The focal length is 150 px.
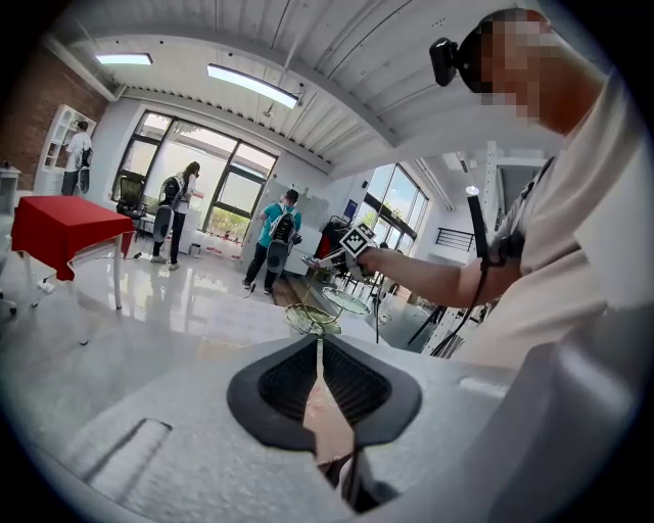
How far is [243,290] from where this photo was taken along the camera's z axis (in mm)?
2188

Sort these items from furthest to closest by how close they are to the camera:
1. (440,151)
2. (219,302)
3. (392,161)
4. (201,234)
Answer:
(201,234) → (392,161) → (440,151) → (219,302)

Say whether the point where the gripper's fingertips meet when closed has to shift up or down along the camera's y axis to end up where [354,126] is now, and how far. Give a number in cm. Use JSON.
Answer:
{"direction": "up", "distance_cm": 213.5}

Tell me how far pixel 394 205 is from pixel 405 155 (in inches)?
138.35

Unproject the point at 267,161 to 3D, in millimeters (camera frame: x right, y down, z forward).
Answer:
(-1268, -2184, 3031)

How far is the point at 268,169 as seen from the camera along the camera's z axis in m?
3.093

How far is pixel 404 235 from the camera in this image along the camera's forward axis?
17.839 ft

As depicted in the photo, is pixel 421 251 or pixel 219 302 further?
pixel 421 251

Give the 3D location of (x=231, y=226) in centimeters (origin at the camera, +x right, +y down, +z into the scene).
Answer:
(-203.5, -72.4, 308.7)

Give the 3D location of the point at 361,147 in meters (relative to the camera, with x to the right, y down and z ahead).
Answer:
(0.669, -1.998, 2.381)

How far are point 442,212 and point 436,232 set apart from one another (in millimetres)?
973

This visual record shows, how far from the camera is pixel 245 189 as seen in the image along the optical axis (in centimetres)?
305.2

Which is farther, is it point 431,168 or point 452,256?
point 452,256

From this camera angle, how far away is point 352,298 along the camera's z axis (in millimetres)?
631

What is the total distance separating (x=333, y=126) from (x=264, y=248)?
7.585 ft

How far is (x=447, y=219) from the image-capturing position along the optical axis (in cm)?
552.5

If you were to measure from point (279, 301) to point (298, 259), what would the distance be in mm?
1188

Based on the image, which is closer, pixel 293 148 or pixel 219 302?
pixel 219 302

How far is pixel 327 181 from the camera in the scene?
3483mm

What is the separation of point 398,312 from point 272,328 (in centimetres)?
347.6

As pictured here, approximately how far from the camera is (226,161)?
8.765 feet

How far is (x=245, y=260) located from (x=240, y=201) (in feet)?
4.564

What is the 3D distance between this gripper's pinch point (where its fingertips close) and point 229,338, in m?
0.432

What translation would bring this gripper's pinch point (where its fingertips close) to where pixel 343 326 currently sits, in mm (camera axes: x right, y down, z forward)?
(94, 291, 638)

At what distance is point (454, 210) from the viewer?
207.58 inches

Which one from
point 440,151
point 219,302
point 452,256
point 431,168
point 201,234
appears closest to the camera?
point 219,302

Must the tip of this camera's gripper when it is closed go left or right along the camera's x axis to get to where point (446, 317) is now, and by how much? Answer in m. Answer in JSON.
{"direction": "right", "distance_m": 0.532}
